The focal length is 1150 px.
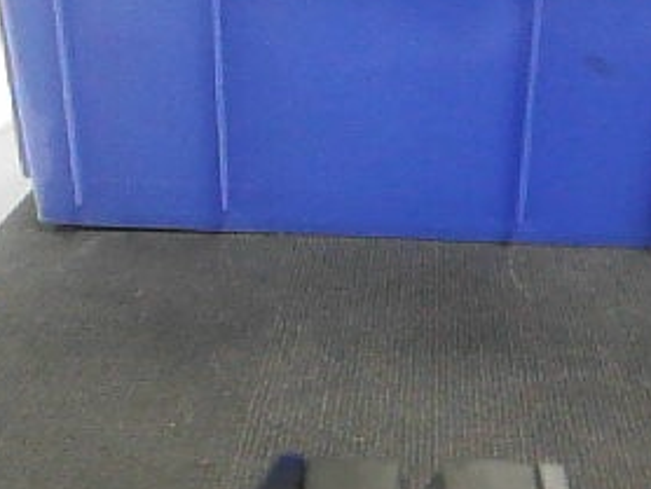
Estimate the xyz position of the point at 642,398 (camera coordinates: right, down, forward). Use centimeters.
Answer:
(11.3, 5.5, 40.2)

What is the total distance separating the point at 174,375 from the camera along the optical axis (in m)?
0.415

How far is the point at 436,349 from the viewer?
1.424 ft

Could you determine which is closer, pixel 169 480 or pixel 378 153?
pixel 169 480

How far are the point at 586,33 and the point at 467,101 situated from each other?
57 millimetres

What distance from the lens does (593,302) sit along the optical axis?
47.4cm

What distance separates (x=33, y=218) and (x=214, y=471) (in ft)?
0.777

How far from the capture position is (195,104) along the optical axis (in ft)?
1.671

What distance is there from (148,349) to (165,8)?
15.0 centimetres

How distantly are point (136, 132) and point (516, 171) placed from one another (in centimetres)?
16.9

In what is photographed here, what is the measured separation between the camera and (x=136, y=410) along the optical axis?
392 mm

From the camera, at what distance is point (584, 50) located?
1.602ft

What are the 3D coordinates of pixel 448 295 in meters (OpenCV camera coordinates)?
(0.052, 0.021, 0.479)

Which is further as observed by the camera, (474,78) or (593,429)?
(474,78)

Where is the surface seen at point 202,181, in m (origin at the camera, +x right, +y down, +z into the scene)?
(-0.055, -0.028, 0.524)

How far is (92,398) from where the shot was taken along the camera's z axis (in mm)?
398

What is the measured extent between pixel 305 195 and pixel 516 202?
9.5cm

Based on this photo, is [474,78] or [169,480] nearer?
[169,480]

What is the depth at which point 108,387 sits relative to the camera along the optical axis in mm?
405

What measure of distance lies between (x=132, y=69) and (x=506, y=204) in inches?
6.89

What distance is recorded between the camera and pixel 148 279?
49.1 cm
